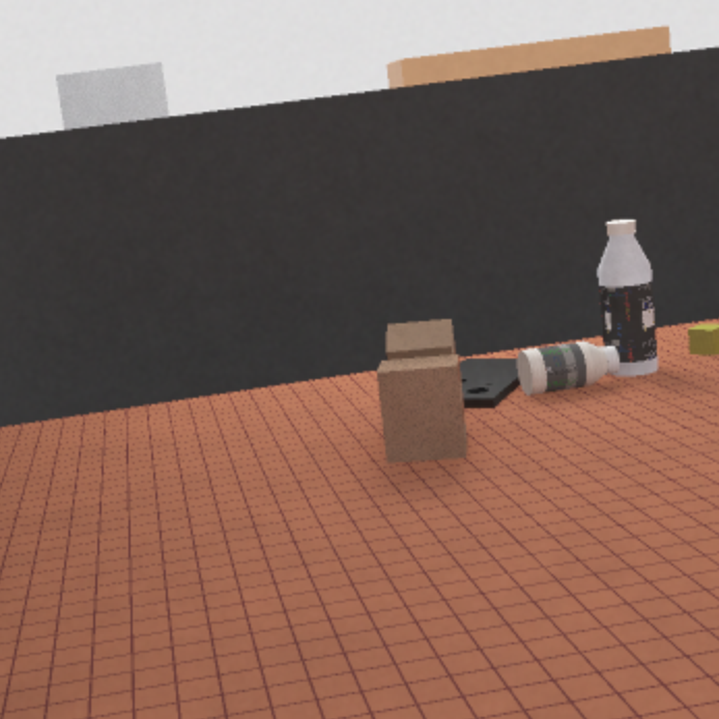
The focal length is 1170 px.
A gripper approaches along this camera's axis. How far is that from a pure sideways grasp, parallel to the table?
around 12°
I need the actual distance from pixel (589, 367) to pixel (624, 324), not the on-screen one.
around 8 centimeters
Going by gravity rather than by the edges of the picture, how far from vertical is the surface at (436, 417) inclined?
around 0°
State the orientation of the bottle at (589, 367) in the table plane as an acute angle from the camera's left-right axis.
around 11°
